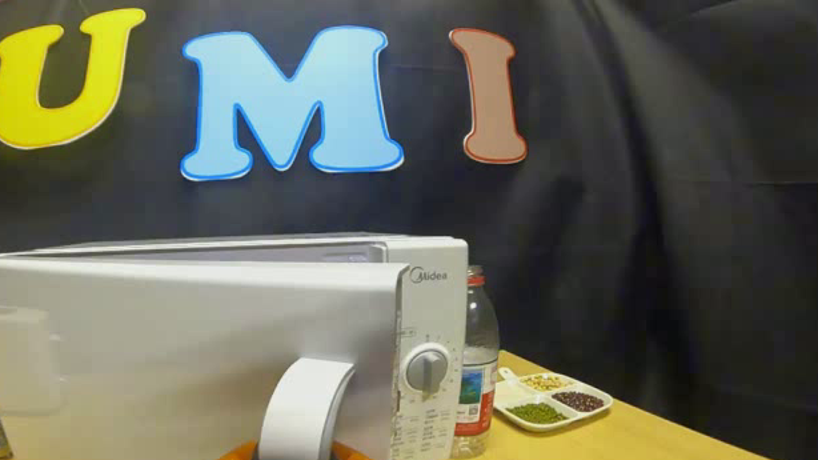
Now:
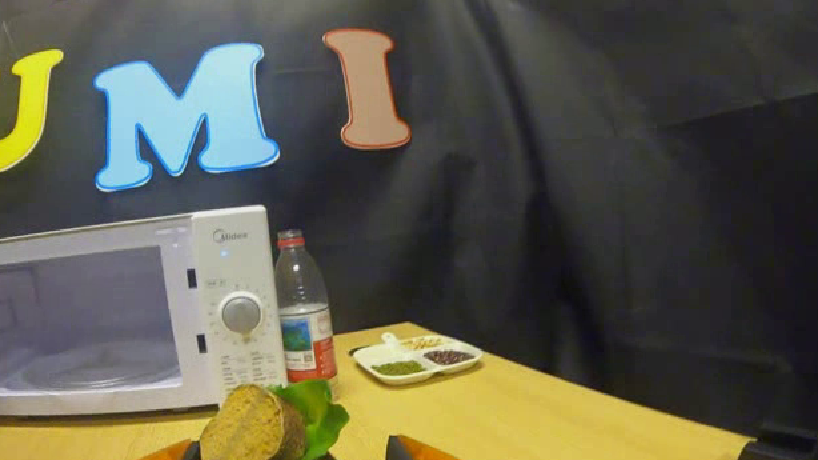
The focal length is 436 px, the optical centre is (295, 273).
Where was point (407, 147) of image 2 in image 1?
[522, 164]
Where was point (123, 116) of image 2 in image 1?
[219, 94]
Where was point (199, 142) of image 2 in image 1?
[311, 134]
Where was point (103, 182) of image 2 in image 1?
[190, 168]
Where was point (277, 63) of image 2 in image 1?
[399, 55]
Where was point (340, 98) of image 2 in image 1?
[464, 103]
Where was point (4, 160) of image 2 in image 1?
[65, 132]
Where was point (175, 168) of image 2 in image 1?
[281, 162]
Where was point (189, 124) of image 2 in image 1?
[301, 112]
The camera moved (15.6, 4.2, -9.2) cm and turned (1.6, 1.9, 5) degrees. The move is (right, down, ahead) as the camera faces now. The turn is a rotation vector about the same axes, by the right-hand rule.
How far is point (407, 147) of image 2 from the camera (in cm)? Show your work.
Match in image 1: (522, 164)
Lens distortion: too large to triangulate
Depth ≈ 81.0 cm
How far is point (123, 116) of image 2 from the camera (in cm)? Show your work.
Match in image 1: (219, 94)
Lens distortion: too large to triangulate
Depth ≈ 73.2 cm
